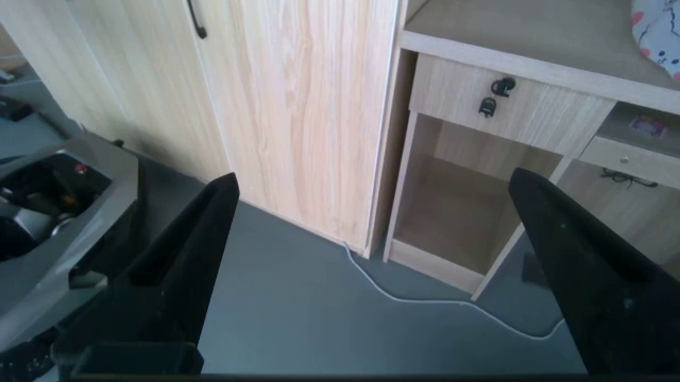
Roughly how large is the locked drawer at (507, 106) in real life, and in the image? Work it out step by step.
Actual size ≈ 27.5 cm
Edges: (414, 82), (596, 130)
Size in the image = √((596 − 414)² + (130 − 82)²) = 188 px
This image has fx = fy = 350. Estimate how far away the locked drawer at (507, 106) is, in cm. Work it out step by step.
Distance = focal length × actual size / size in the image = 350 × 27.5 / 188 = 51.2 cm
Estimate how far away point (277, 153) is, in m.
0.826
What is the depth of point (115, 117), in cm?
106.3
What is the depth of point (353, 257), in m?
1.011
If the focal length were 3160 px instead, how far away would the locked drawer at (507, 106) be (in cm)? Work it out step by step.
Distance = focal length × actual size / size in the image = 3160 × 27.5 / 188 = 462.2 cm
